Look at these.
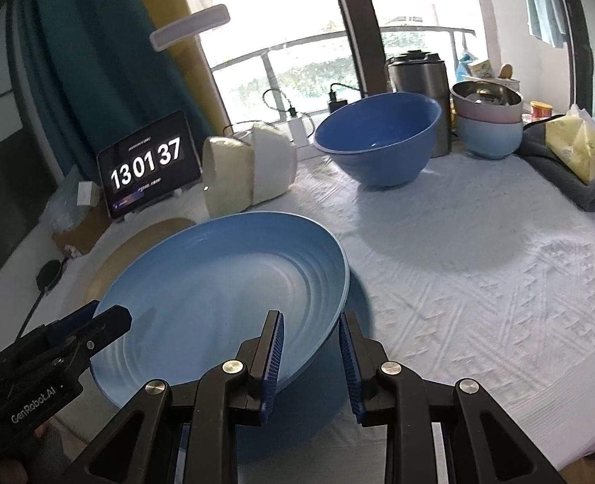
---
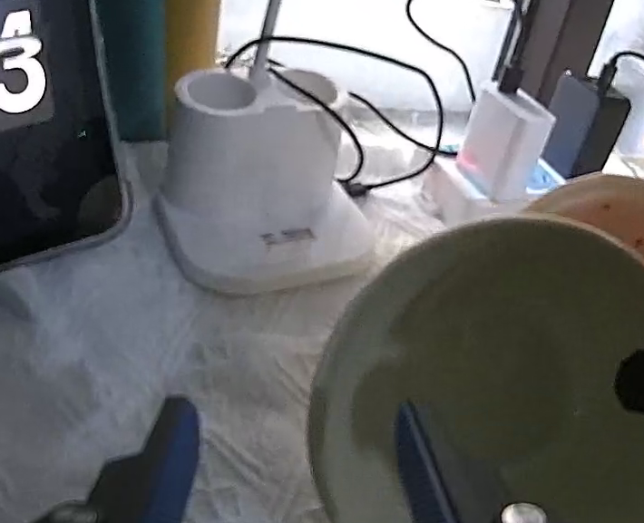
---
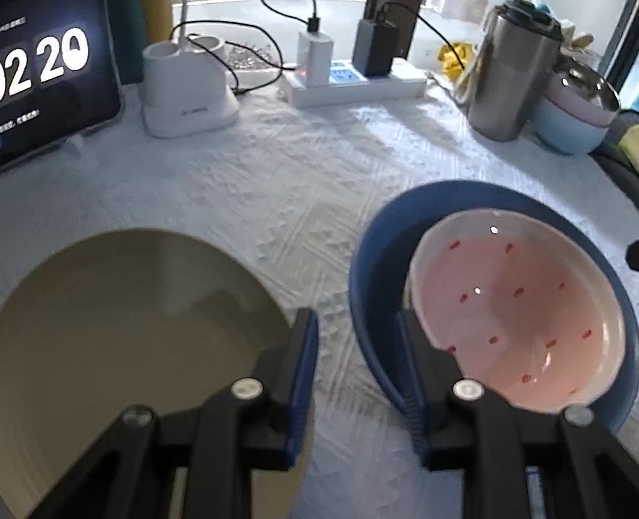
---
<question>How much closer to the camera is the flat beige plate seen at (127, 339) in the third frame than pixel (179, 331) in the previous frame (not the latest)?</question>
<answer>1.2 in</answer>
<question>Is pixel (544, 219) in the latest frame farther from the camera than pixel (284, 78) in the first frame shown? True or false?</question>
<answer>false</answer>
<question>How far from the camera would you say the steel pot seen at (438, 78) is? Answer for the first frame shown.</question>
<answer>10.5 in</answer>
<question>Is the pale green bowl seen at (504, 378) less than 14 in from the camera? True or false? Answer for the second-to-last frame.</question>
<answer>true</answer>
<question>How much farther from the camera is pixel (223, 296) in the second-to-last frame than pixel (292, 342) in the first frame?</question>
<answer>4.1 in</answer>
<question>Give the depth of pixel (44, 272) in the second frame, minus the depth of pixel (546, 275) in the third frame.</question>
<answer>2.0 in</answer>
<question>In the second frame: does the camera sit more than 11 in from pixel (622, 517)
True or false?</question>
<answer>false</answer>
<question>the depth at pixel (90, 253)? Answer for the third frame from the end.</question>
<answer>17.0 in</answer>
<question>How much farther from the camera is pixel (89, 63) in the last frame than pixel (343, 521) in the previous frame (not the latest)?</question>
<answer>5.0 in</answer>
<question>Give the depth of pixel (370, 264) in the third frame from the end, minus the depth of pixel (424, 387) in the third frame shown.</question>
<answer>5.5 in</answer>
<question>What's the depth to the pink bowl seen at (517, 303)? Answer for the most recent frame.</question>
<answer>7.5 in</answer>
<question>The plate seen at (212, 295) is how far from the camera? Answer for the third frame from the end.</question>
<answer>7.5 in</answer>
